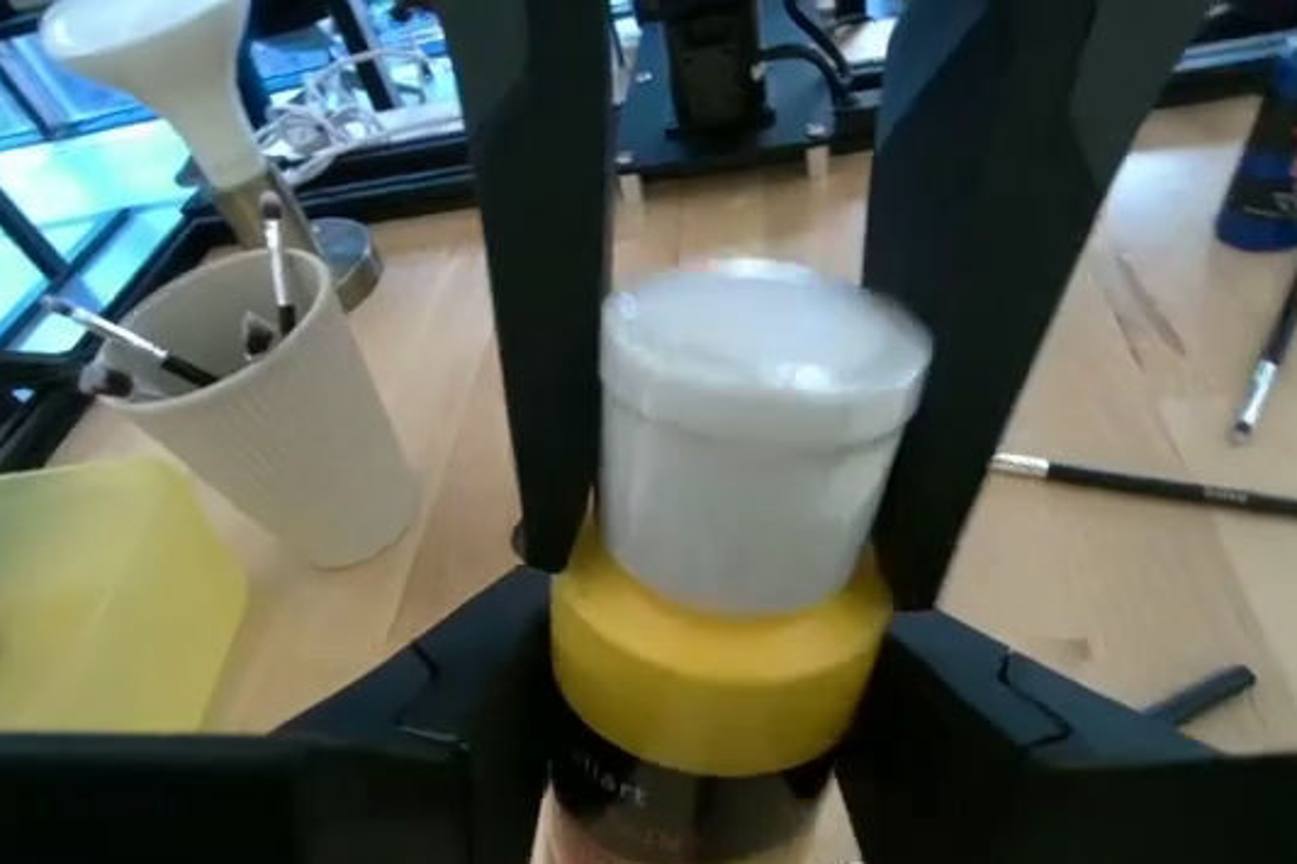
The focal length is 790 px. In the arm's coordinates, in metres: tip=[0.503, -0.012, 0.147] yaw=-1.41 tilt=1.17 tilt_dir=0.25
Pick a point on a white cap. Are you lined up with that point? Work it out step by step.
White cap: at (760, 417)
Spot straight below the gripper: (680, 583)
Error right in the picture ≈ 0.011 m
Error up in the picture ≈ -0.024 m, after correcting for the viewing angle (in raw pixels, the point is above the landing spot)
Picture right, in the arm's axes = (cos(yaw), sin(yaw)) = (cos(-1.41), sin(-1.41)) = (0.160, -0.987)
Picture up, in the arm's axes = (-sin(yaw), cos(yaw)) = (0.987, 0.160)
Move = error right · picture right + error up · picture up = 0.011 · (0.160, -0.987) + (-0.024) · (0.987, 0.160) = (-0.022, -0.015) m
New position = tip + move = (0.503, -0.012) + (-0.022, -0.015) = (0.481, -0.027) m
Distance to move = √((-0.022)² + (-0.015)²) = 0.027 m
Lined up (within 0.02 m)? 0.027 ≥ 0.02, so no
